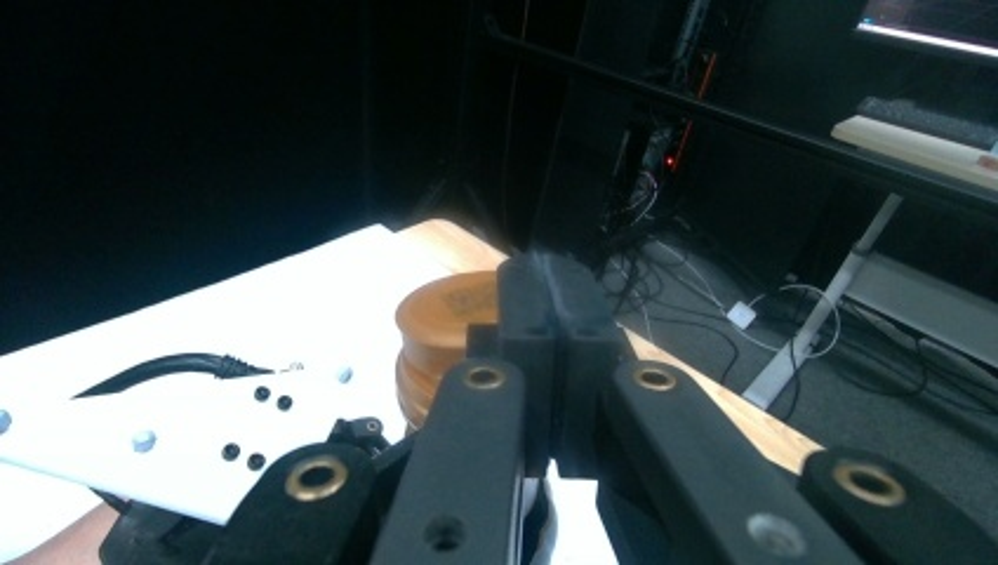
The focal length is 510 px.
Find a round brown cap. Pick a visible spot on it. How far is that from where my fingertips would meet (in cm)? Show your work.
Where the fingertips would meet: pixel (538, 312), depth ~ 11.2 cm
Round brown cap: pixel (448, 328), depth ~ 11.1 cm
Forward = object depth - fingertip depth = 11.1 - 11.2 = -0.1 cm
Right of the fingertips ~ -2.0 cm
Down from the fingertips ~ 0.3 cm
Straight-line distance = sqrt(forward**2 + right**2 + down**2) = sqrt((-0.1)**2 + (-2.0)**2 + 0.3**2) = 2.0 cm
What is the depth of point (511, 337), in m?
0.08
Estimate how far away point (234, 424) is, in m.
0.14
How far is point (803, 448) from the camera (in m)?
0.44
